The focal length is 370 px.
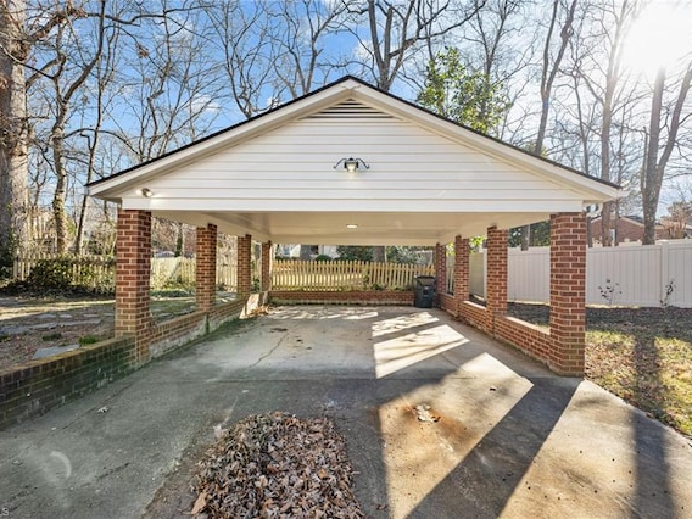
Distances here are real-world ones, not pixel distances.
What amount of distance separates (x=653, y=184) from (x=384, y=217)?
10.3 m

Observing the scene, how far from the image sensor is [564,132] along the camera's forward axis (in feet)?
63.2

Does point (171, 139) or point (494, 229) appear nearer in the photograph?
point (494, 229)

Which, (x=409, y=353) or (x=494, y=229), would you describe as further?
(x=494, y=229)

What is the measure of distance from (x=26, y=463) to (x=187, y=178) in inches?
149

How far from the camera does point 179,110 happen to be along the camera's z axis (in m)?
20.6

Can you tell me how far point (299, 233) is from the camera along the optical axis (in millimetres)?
11395

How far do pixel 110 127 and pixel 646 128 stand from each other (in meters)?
25.6

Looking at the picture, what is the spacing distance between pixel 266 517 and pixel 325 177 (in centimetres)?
428

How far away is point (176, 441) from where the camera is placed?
133 inches

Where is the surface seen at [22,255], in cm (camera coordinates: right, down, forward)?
(-1031, -14, 1182)

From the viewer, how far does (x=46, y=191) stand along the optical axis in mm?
23847

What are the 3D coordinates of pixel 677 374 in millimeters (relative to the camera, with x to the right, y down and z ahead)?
(4646, 1610, 5160)

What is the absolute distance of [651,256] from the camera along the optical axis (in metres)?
10.4

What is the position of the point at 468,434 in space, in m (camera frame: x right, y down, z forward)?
(1.18, 1.69, 3.57)

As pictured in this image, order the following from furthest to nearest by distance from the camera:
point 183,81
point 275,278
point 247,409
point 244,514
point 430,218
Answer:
point 183,81 > point 275,278 > point 430,218 > point 247,409 > point 244,514

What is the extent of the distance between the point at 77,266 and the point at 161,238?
20928 millimetres

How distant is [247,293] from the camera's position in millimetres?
10502

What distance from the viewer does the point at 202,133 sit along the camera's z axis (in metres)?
21.4

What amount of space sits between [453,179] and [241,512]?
4.79 metres

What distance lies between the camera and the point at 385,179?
5.50 meters

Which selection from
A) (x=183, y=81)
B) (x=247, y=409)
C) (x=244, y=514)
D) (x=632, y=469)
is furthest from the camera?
(x=183, y=81)

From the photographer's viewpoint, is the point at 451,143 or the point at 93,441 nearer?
the point at 93,441
